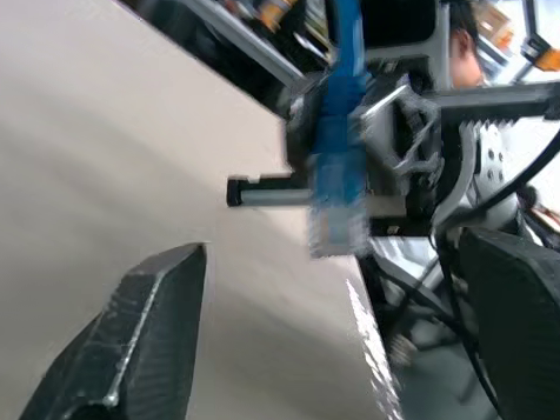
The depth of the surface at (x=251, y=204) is 16.2cm.
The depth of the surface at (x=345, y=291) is 35.9cm.
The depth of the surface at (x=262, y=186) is 15.9cm.
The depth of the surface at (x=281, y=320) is 27.5cm.
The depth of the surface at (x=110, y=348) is 6.2cm.
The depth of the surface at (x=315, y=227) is 9.5cm.
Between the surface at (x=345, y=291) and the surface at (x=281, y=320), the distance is 9.8cm.
